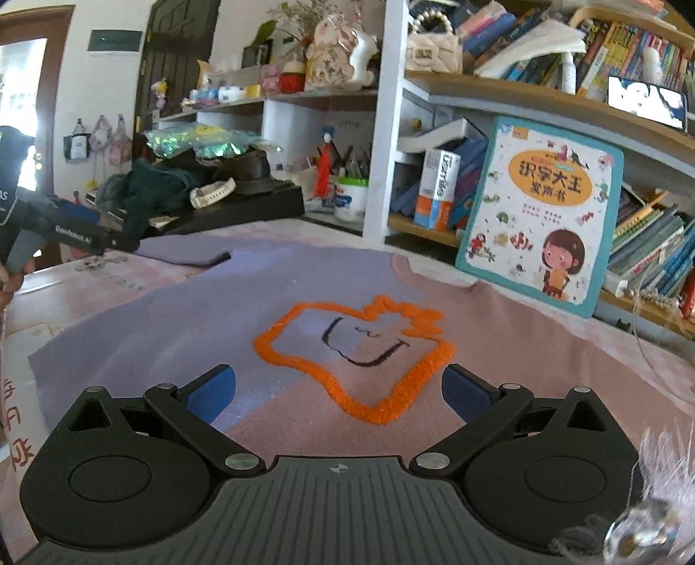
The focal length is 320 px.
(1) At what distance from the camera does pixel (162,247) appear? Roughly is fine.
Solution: 44 centimetres.
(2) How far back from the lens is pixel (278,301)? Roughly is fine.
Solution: 31 centimetres.
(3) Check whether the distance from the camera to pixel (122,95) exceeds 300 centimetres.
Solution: No.
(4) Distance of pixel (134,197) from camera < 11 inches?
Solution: No.
